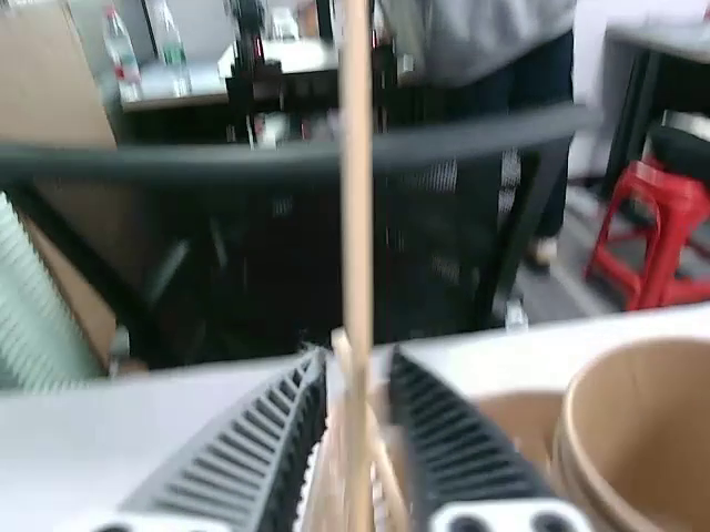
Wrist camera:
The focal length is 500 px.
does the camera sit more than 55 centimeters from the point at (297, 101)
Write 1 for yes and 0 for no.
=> 1
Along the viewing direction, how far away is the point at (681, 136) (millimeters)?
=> I'd estimate 1368 millimeters.
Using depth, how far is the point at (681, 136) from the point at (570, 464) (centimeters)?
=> About 154.7 centimeters.
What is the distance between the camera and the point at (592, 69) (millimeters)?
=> Somewhere near 1984 millimeters.
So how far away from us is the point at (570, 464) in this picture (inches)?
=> 5.1 inches from the camera.
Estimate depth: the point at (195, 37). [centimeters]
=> It's 163.3 centimeters away.
